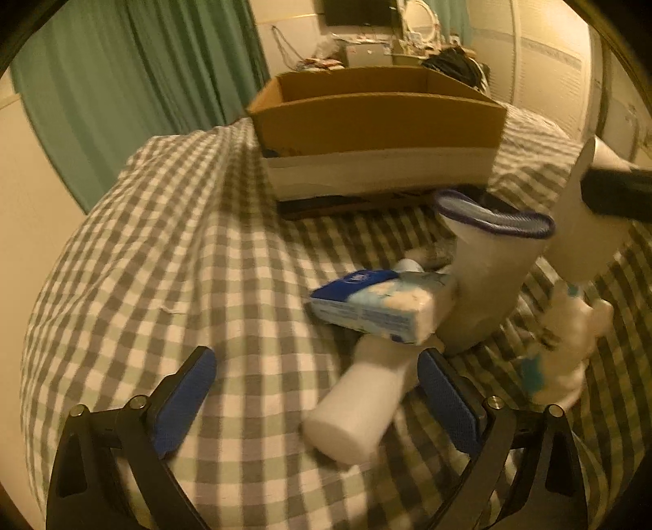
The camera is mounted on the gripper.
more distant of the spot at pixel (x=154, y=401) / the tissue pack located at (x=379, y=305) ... the tissue pack located at (x=379, y=305)
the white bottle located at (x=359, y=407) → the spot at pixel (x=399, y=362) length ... 0.028 m
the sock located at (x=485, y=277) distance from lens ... 0.091 m
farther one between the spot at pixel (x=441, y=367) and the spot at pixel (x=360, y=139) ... the spot at pixel (x=360, y=139)
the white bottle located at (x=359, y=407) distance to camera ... 0.084 m
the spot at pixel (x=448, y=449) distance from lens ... 0.089 m
